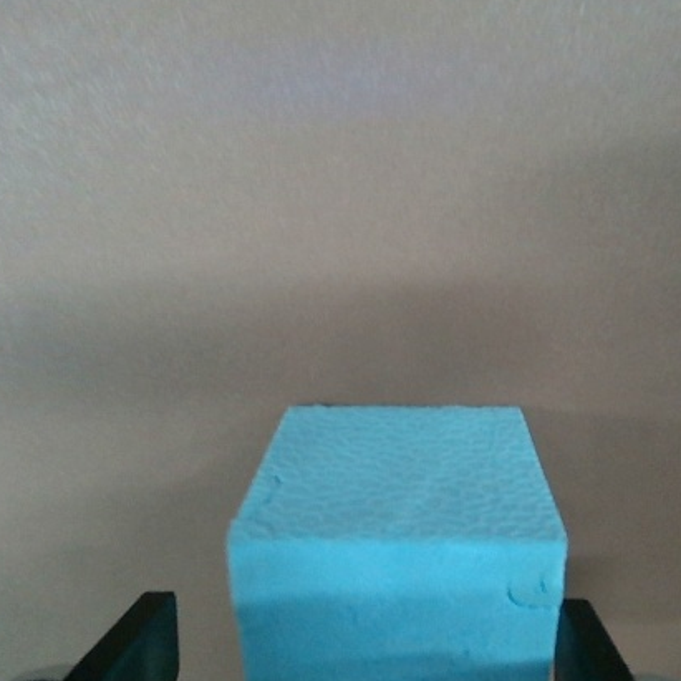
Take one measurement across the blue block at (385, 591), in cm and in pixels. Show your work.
Physical span: about 5.7 cm
Opposite edges: (232, 591), (562, 591)
Span in the image = 562 - 232 = 330 px
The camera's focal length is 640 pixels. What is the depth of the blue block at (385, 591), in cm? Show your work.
Depth = focal length * physical span / span in the image = 640 * 5.7 / 330 = 11.1 cm
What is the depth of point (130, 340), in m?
0.157
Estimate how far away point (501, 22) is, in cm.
13.1
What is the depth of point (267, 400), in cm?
16.2
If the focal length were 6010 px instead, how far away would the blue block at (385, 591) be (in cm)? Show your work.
Depth = focal length * physical span / span in the image = 6010 * 5.7 / 330 = 103.8 cm
